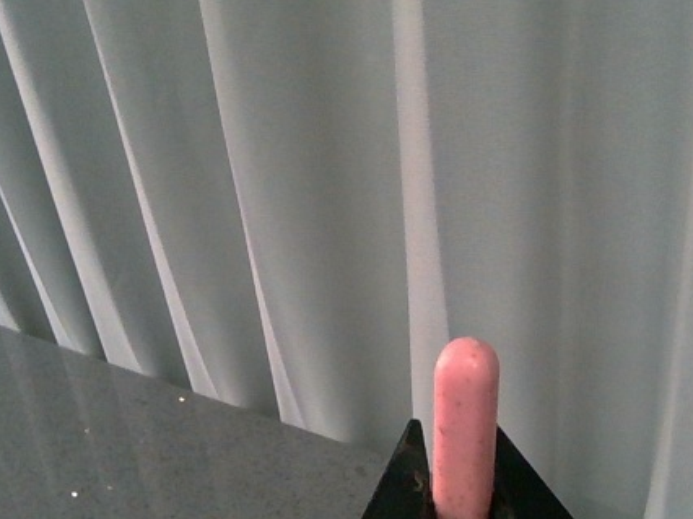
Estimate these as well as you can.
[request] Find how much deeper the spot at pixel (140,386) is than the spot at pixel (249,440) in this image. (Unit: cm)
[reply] 12.2cm
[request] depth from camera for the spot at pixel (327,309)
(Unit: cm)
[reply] 55.2cm
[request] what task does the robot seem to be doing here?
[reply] it's not clear, since no task can be made out from this view.
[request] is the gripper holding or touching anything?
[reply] can't tell, the pink rounded piece may be part of it
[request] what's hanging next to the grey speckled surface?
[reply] a pale grey curtain
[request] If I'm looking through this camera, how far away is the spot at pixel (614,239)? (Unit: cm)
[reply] 42.7cm
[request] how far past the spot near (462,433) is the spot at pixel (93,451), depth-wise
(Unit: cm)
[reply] 57.4cm
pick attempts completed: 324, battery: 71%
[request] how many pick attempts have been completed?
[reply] 324 pick attempts have been completed.
